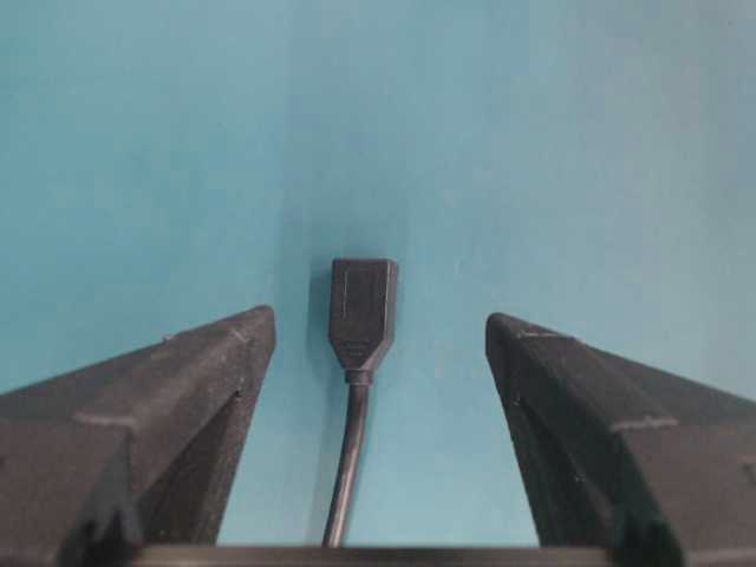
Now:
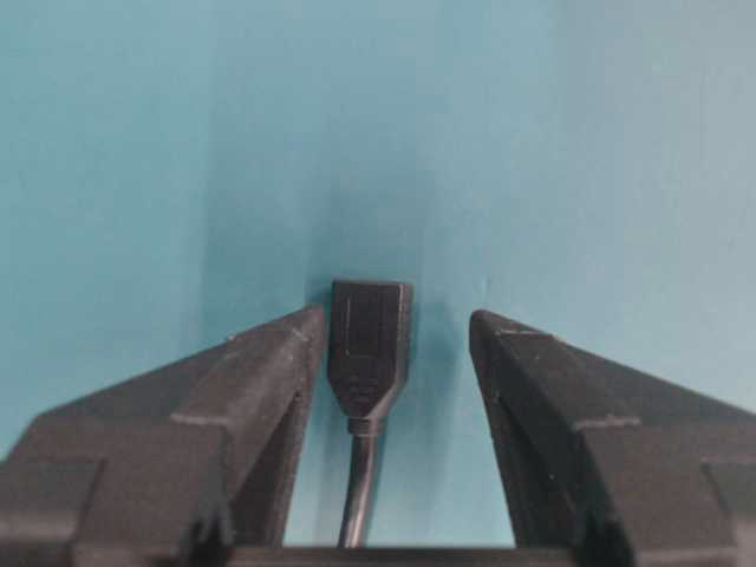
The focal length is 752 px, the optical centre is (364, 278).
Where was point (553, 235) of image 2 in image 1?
[513, 222]
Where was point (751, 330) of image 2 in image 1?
[677, 299]
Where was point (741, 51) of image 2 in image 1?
[663, 73]
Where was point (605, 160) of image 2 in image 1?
[554, 161]
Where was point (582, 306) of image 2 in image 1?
[538, 280]
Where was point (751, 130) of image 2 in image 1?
[673, 137]
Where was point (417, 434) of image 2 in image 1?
[403, 387]
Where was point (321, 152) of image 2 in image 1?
[324, 156]
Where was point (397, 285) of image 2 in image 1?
[385, 262]
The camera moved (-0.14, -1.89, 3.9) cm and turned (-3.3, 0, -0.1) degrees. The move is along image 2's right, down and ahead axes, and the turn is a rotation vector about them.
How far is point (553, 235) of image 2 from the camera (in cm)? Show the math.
Same point in image 1: (513, 222)
Lens distortion: small
Without the rotation = (513, 222) rotated by (3.3, 0, 0.1) degrees = (514, 178)
Disparity in y = 178 - 235 = -57 px
Pixels from centre = 178 - 278 = -100 px
Depth = (focal length · move down - pixels from centre · move ahead) / disparity = (752 · (-1.89) - (-100) · 3.9) / (-57) = (-1421.28 - (-390)) / (-57) = -1031.28 / (-57) = 18.1 cm
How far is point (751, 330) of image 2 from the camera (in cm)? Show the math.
Same point in image 1: (677, 299)
Lens distortion: small
Without the rotation = (677, 299) rotated by (3.3, 0, 0.1) degrees = (677, 256)
Disparity in x = 677 - 751 = -74 px
Pixels from centre = 677 - 364 = 313 px
Depth = (focal length · move right - pixels from centre · move ahead) / disparity = (752 · (-0.14) - 313 · 3.9) / (-74) = (-105.28 - 1220.7) / (-74) = -1325.98 / (-74) = 17.9 cm
